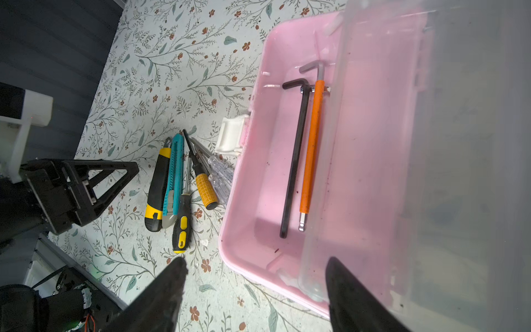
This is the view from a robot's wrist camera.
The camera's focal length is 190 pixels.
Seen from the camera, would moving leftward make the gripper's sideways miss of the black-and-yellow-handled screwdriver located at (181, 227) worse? no
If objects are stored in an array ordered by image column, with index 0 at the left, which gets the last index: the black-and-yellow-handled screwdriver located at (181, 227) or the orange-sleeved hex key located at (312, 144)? the orange-sleeved hex key
